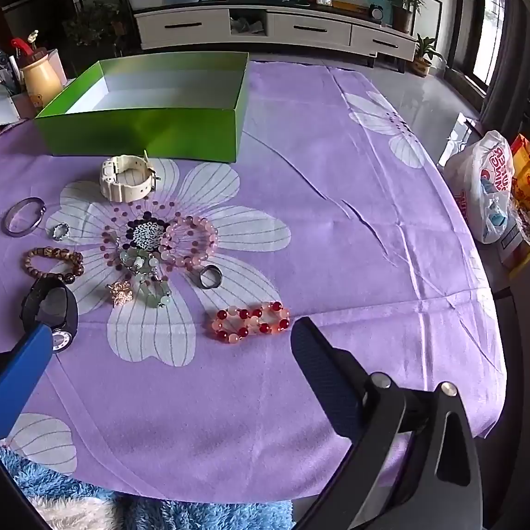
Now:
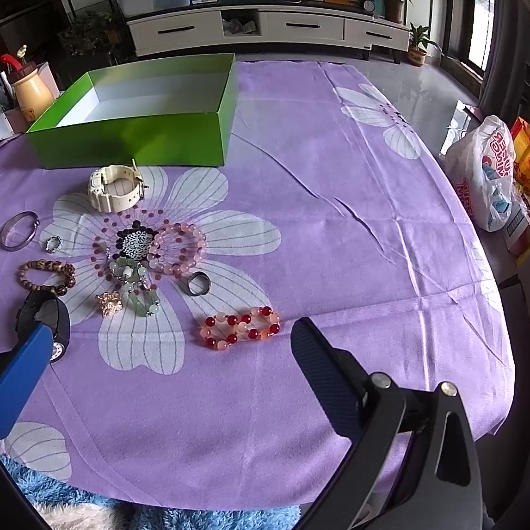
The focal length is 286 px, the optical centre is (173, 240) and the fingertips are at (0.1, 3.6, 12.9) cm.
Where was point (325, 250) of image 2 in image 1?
[332, 251]
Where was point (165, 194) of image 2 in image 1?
[176, 187]
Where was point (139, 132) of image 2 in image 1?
[151, 124]
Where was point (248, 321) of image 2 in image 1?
[259, 315]
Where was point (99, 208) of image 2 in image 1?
[109, 198]
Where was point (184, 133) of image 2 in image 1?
[196, 127]
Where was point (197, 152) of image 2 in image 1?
[208, 147]
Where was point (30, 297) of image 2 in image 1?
[36, 285]
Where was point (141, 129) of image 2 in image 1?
[153, 121]
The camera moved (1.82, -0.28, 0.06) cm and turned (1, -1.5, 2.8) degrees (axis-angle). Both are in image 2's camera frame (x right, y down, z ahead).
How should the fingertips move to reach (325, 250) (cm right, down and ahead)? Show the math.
In image 1: (332, 251)
Lens distortion: too large to triangulate
Depth ≈ 23.7 cm
Right of the camera ≈ 14.1 cm
Down from the camera ≈ 1.0 cm
Offset = (right, down, depth) - fingertips = (14.1, 1.0, 23.7) - (0.1, 3.6, 12.9) = (14.0, -2.6, 10.8) cm
Would the fingertips close on that exact spot? no
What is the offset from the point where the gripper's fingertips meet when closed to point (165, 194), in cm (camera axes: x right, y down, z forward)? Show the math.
In image 1: (176, 187)
Lens distortion: small
With the camera's turn undone = (176, 187) rotated by (-1, 1.5, -2.8) degrees = (181, 192)
Disparity in x = 181 - 165 = 16 px
Pixels from centre = 181 - 173 = 8 px
Depth = (focal length × move right - pixels from centre × move ahead) / disparity = (286 × 1.82 - 8 × 0.06) / 16 = (520.52 - 0.48) / 16 = 520.04 / 16 = 32.5 cm
Right of the camera = (x - centre x) × depth / focal length = (165 - 173) × 32.5 / 286 = -0.9 cm
Down from the camera = (y - centre y) × depth / focal length = (194 - 240) × 32.5 / 286 = -5.2 cm
Offset = (right, down, depth) - fingertips = (-0.9, -5.2, 32.5) - (0.1, 3.6, 12.9) = (-1.0, -8.8, 19.6) cm
Would the fingertips close on that exact spot? no
